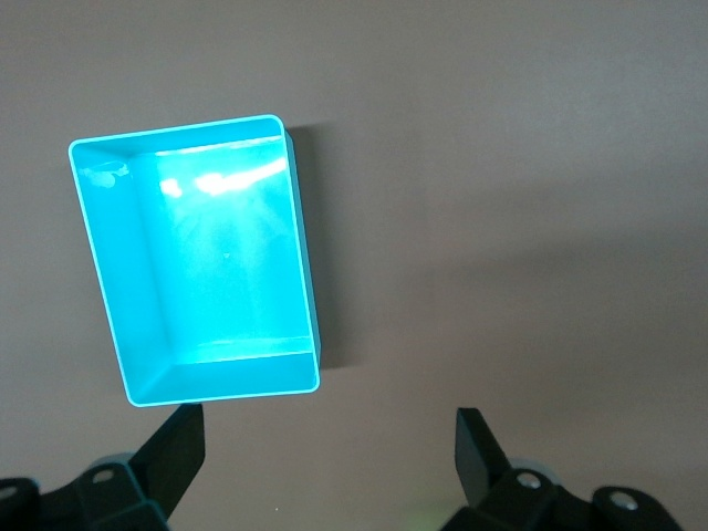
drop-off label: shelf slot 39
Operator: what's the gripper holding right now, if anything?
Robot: nothing, its jaws are open
Operator: how far is the surface at <502, 72> from the teal bin at <200, 260> in real life
Give it in centimeters. Return JSON.
Robot: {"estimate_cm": 46.4}
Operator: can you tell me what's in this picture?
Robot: an empty bright blue rectangular bin sits on a plain grey surface, with two black gripper fingers showing at the bottom edge.
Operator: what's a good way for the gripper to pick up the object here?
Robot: pinch one of its thin side walls from above, with one finger inside and one outside, and lift it gently.
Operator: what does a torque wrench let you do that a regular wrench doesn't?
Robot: it lets you tighten a bolt to a specific torque so you don't over- or under-tighten it.
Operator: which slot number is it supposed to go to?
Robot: it should go to slot 39.
